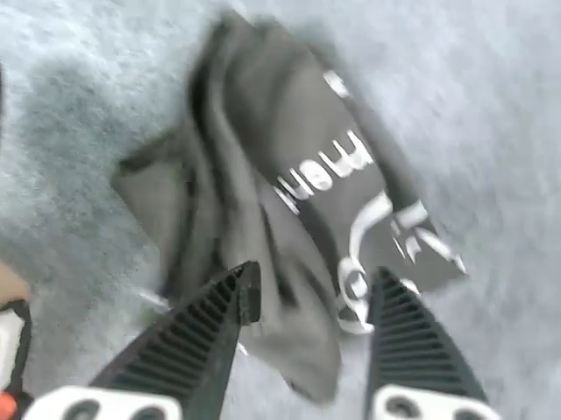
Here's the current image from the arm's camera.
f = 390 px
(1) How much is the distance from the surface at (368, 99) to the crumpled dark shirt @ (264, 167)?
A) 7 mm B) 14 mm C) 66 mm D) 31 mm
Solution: C
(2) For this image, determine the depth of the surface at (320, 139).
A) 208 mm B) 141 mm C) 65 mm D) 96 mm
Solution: A
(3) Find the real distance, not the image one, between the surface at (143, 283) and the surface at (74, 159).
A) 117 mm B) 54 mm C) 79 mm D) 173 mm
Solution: C
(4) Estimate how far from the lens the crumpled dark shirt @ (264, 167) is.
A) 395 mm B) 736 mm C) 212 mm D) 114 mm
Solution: C
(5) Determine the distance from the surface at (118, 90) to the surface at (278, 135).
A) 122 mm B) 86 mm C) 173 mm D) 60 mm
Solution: B
